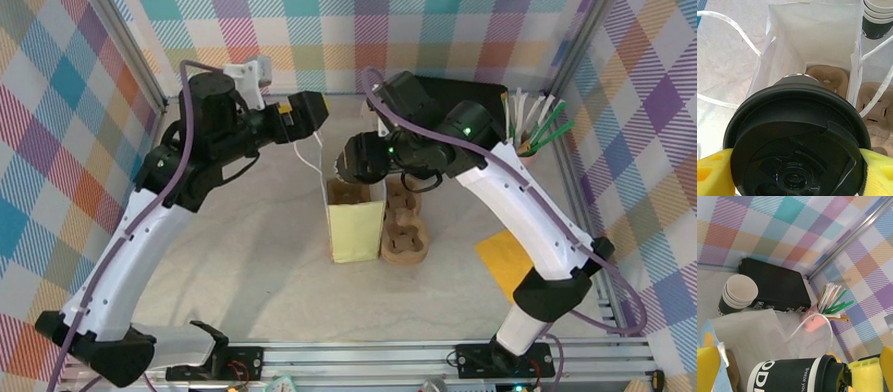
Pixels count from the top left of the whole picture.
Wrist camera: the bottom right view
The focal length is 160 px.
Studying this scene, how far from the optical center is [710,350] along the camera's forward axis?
0.086 meters

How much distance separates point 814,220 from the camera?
0.634m

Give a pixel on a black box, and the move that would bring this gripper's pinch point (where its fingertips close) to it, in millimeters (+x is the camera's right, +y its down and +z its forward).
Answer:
[774, 283], offset (-84, -76, 559)

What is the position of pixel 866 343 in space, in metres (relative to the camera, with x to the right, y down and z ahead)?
(0.345, 0.237, 0.758)

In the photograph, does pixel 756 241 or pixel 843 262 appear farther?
pixel 843 262

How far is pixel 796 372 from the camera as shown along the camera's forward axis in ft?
0.620

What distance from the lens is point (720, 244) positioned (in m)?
0.563

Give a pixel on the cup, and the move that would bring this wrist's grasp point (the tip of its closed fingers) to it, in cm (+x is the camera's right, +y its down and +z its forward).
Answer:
(789, 375), offset (-1.0, 6.2, 9.8)

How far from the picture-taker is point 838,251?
2.775 ft

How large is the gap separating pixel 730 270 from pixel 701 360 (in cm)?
63.8

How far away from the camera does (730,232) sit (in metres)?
0.537

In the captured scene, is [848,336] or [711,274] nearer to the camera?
[711,274]

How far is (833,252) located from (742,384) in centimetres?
72.9

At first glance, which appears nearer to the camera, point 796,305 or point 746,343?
point 746,343

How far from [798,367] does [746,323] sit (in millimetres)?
156

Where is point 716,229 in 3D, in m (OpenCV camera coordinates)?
(-0.247, -0.205, 0.510)

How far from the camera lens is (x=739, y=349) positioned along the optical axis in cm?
40.4

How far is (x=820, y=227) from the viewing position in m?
0.685

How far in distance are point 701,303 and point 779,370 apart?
1.340ft
